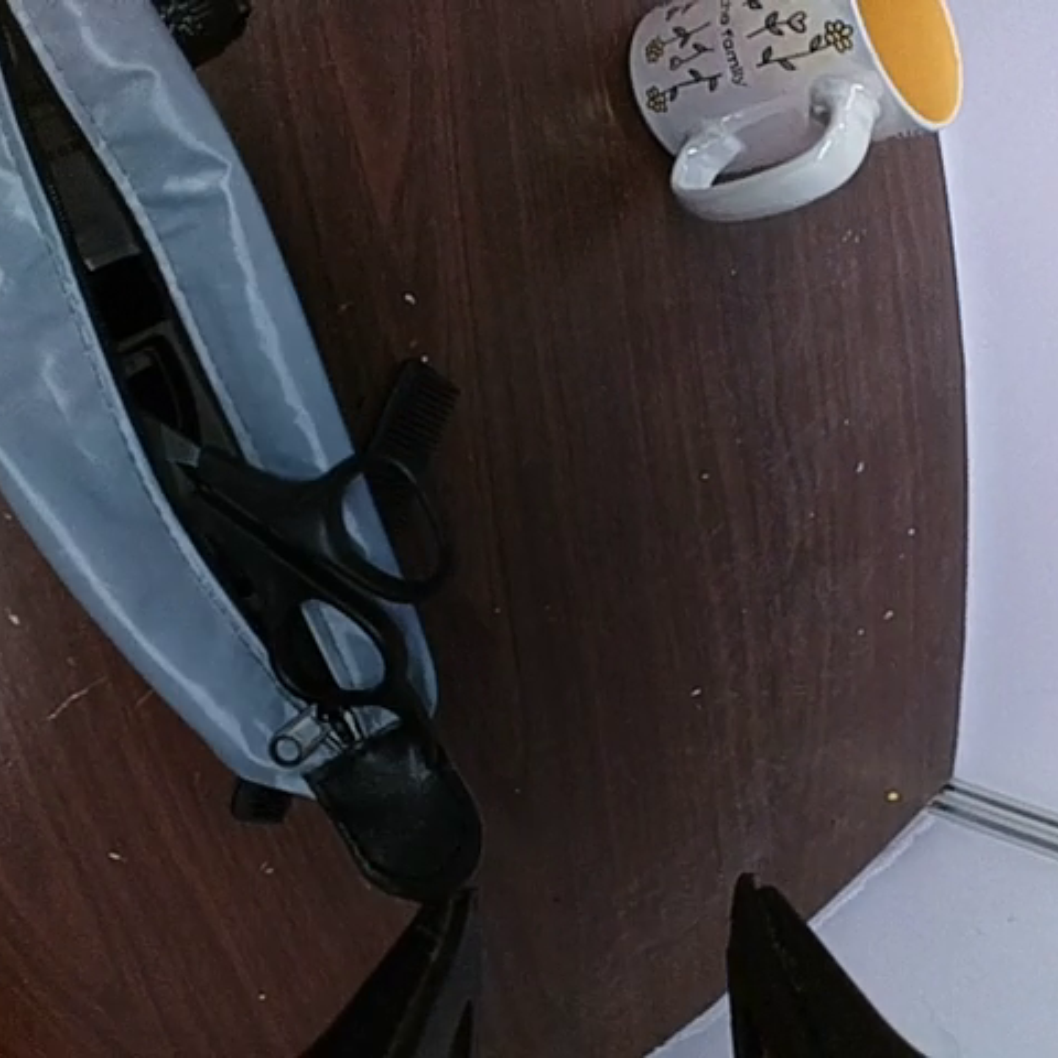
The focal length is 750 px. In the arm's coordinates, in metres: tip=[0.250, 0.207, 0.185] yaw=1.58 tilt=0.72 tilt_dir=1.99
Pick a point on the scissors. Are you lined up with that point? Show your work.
Scissors: pixel (320, 563)
Spot straight below the gripper: (392, 753)
Error right in the picture ≈ -0.010 m
Error up in the picture ≈ 0.041 m
Picture right, in the arm's axes = (cos(yaw), sin(yaw)) = (cos(1.58), sin(1.58)) = (-0.009, 1.000)
Picture up, in the arm's axes = (-sin(yaw), cos(yaw)) = (-1.000, -0.009)
Move = error right * picture right + error up * picture up = -0.010 * (-0.009, 1.000) + 0.041 * (-1.000, -0.009) = (-0.041, -0.010) m
Goal = tip + move = (0.250, 0.207) + (-0.041, -0.010) = (0.209, 0.197) m
Length of the move = sqrt((-0.041)^2 + (-0.010)^2) = 0.042 m
Lined up (within 0.02 m)? 0.042 >= 0.02, so no
